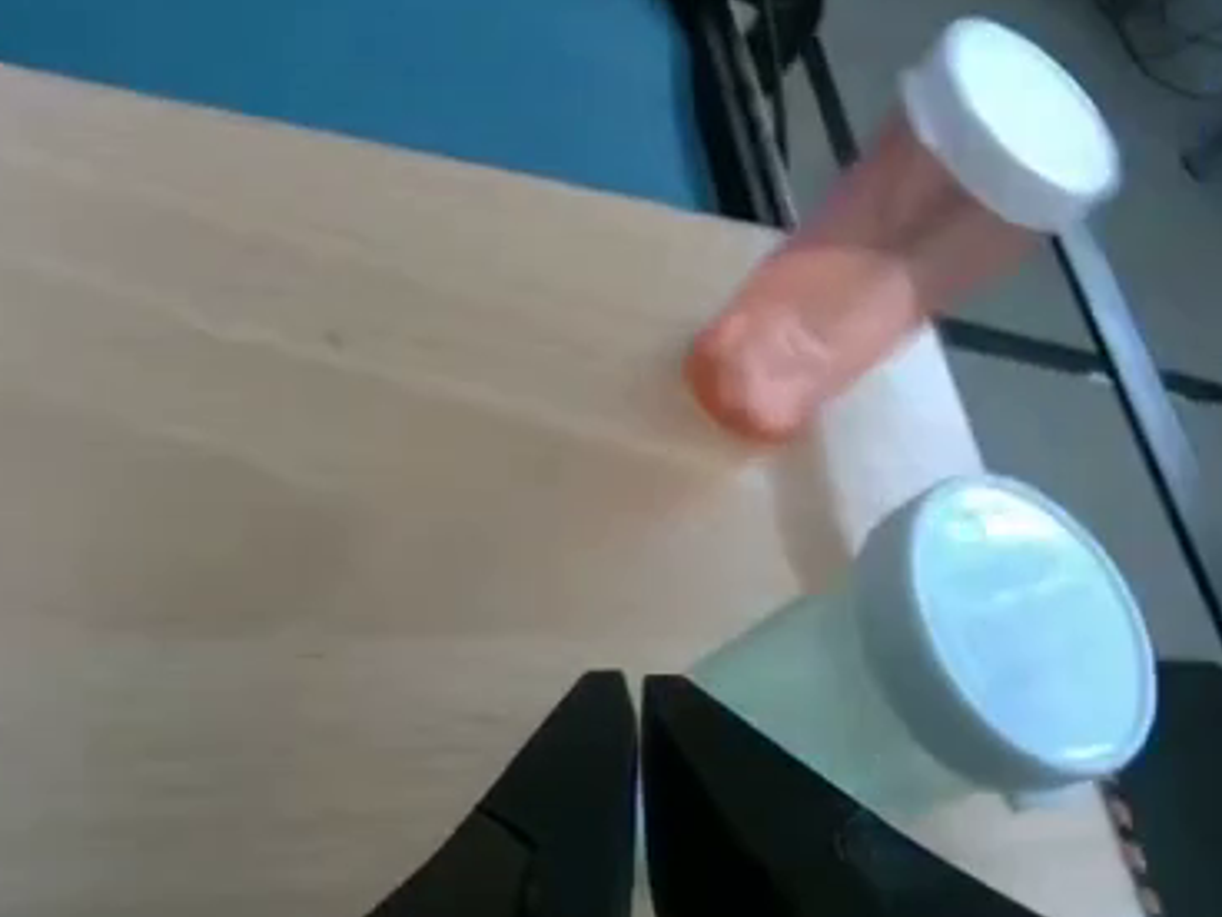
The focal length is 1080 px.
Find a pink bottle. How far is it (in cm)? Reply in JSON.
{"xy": [984, 171], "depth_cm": 12.5}
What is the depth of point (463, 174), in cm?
16.9
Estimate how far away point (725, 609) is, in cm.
15.6
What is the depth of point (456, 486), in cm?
14.4
